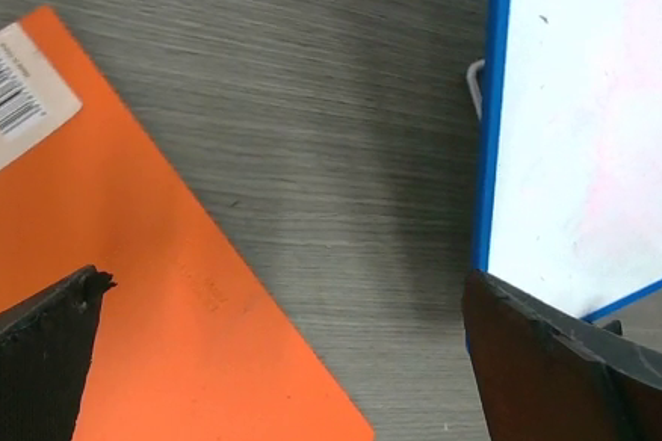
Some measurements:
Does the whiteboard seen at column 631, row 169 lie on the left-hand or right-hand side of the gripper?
right
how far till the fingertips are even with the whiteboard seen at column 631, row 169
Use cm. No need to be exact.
10
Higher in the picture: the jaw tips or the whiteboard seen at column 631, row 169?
the whiteboard seen at column 631, row 169
